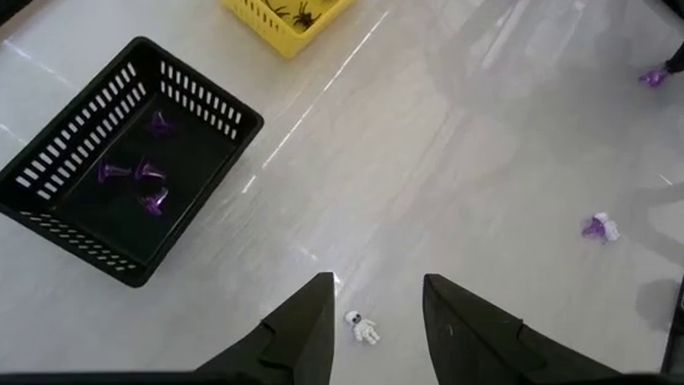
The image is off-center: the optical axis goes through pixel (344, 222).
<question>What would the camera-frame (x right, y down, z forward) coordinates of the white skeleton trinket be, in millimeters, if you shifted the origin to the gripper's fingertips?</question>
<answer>(5, 73, 237)</answer>
